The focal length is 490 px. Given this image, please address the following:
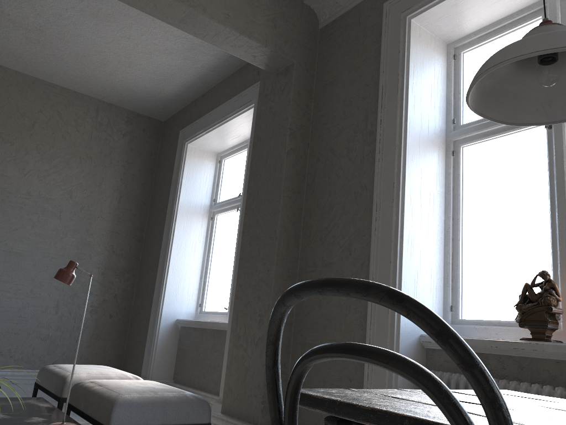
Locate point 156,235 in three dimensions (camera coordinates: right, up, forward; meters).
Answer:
(-1.67, -0.26, 5.52)

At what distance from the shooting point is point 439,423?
2.51 ft

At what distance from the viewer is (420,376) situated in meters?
0.57

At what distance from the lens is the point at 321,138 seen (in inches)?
136

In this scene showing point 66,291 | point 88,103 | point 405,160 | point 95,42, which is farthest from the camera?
point 88,103

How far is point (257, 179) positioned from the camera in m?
3.62

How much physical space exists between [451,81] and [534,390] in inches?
75.1

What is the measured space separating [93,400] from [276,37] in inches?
103

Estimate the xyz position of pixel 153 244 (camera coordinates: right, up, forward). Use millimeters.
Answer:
(-1690, -358, 5508)

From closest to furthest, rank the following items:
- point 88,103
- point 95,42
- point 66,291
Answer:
point 95,42, point 66,291, point 88,103

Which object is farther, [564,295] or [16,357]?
[16,357]

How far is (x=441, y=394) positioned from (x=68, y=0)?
4.42m

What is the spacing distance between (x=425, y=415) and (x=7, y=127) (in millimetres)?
5490

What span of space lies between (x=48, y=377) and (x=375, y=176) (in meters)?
2.77

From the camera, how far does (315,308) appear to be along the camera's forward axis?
3.10 m

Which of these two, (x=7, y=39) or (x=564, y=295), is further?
(x=7, y=39)

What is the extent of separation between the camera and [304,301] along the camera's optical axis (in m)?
3.20

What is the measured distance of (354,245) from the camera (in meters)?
2.95

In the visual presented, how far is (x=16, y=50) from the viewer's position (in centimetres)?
479

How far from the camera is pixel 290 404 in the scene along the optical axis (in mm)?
745

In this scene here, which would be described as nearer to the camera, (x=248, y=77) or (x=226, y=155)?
(x=248, y=77)

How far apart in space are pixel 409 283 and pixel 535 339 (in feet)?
2.20

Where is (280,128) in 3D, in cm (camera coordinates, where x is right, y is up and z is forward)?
(-17, 60, 353)
